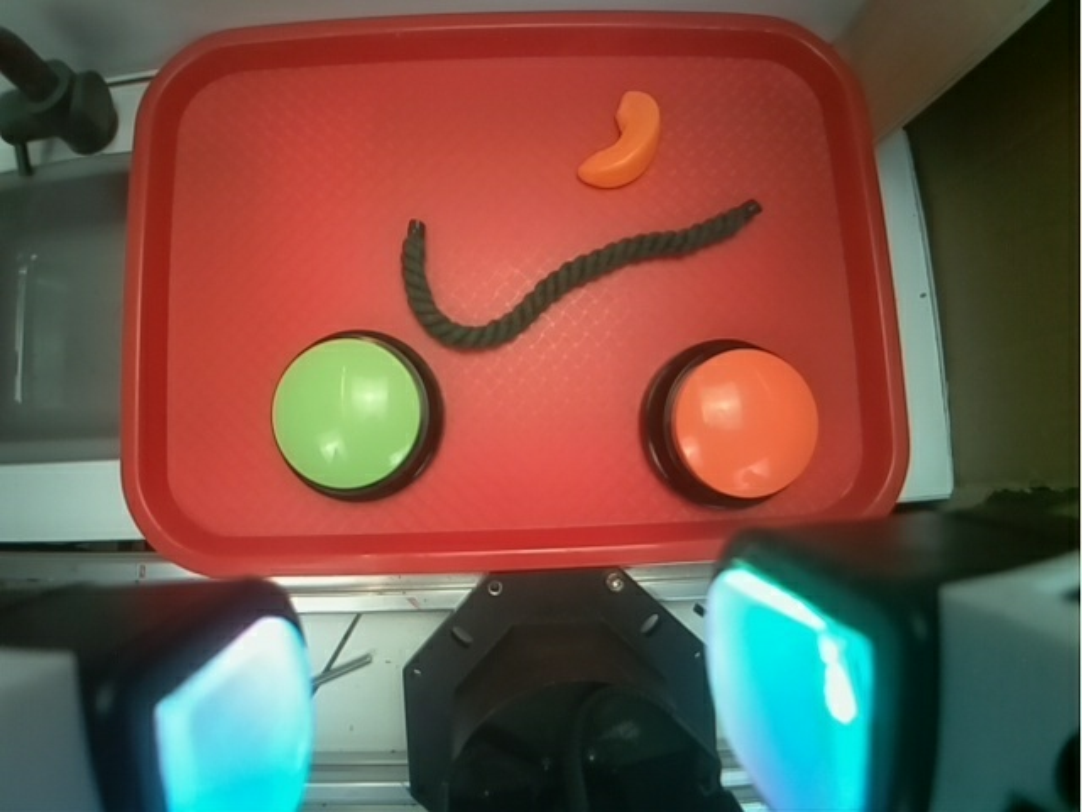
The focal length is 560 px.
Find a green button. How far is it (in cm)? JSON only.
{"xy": [350, 415], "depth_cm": 25.8}
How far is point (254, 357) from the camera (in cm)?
29.9
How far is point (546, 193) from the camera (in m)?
0.308
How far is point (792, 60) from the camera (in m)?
0.313
